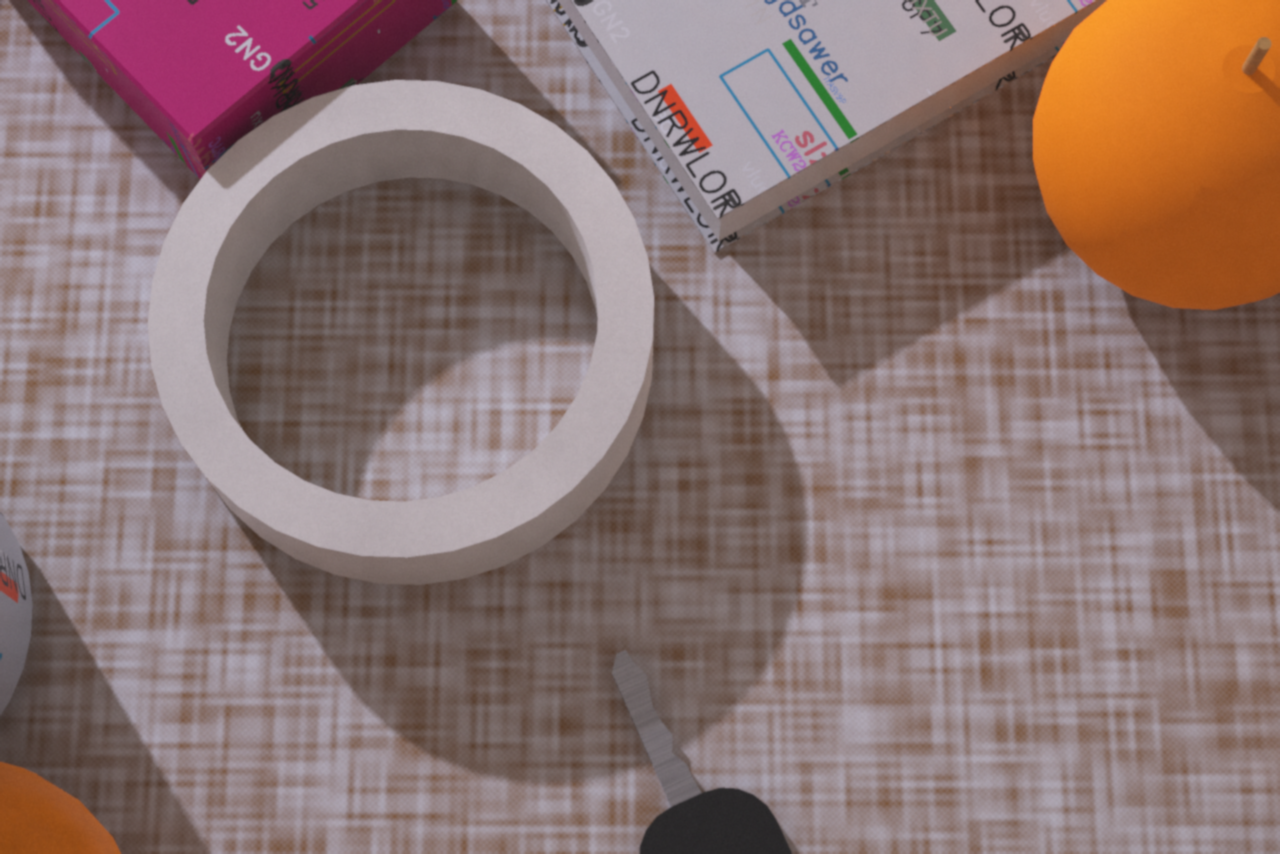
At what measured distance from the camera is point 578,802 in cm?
41.0

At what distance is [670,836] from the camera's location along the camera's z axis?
405 mm

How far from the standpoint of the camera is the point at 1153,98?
1.276ft

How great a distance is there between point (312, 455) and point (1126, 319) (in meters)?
0.167

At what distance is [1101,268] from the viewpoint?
16.24 inches

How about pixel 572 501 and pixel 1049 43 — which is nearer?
pixel 572 501

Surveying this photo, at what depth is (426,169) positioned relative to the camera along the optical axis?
0.442 metres

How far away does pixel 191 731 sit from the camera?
41.4cm

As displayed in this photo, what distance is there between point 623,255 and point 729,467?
4.8 centimetres

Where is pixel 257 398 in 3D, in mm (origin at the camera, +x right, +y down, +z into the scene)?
(-77, -6, 433)

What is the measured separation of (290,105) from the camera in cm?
43.6

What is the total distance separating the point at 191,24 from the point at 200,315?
0.195ft

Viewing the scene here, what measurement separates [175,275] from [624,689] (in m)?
0.118

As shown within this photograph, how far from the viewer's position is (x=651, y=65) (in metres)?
0.433

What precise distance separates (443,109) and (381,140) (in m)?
0.014

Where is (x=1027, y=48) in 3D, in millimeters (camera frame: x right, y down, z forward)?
(80, -78, 444)

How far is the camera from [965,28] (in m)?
0.435

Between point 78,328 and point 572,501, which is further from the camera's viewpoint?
point 78,328

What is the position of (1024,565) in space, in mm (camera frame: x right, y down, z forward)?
(76, 27, 423)

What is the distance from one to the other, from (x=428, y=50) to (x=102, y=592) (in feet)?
0.433
